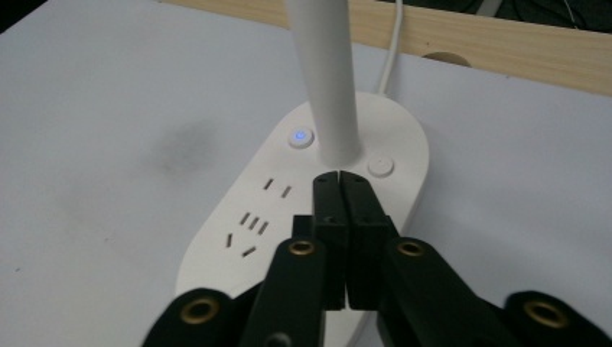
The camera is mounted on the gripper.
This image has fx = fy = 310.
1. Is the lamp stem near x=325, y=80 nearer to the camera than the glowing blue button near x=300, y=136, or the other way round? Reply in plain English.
The lamp stem is nearer the lens.
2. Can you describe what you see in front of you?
A white rounded base with power outlet slots, two round buttons and an upright white post sits on a pale surface. One of the buttons glows blue, and a white cord runs away behind the base. Your black gripper reaches in from the bottom of the view, and there is a strip of light wood at the back.
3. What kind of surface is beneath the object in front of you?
It is resting on a flat, pale surface with a few smudges and specks.
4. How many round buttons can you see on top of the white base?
There are two round buttons on top of the base.
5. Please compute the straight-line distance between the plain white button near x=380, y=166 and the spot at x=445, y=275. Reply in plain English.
Approximately 10.9 cm.
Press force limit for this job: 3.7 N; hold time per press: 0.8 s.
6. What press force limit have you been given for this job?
3.7 N
